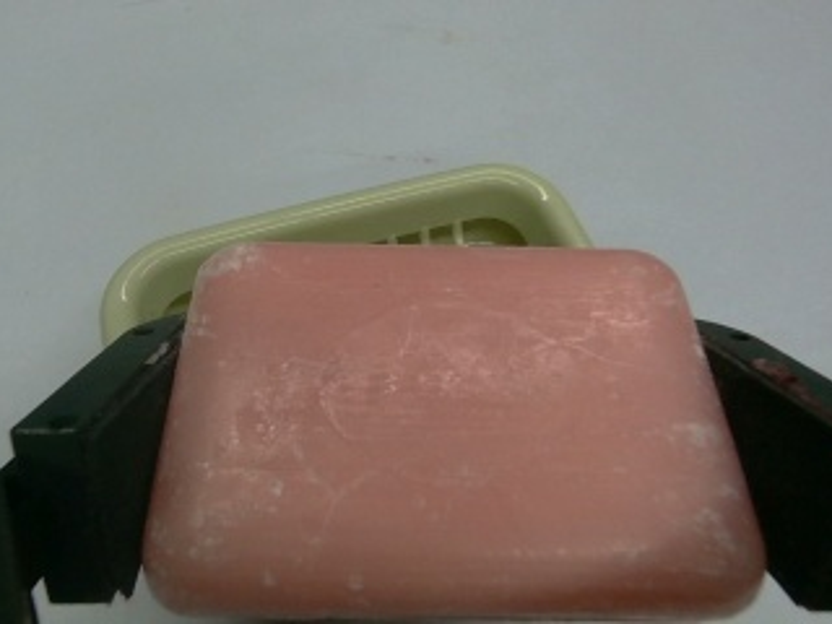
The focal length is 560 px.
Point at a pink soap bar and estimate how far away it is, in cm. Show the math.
Location: (448, 448)
Edge pixels: (167, 431), (726, 431)
Apparent size = 726 − 167 = 559 px
Actual size ≈ 7.0 cm
Depth = focal length × actual size ÷ apparent size = 560 × 7.0 ÷ 559 = 7.0 cm
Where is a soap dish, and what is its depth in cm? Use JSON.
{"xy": [487, 204], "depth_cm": 15.7}
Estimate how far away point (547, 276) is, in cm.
8.0
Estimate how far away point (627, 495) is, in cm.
6.4
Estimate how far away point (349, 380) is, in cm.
7.1
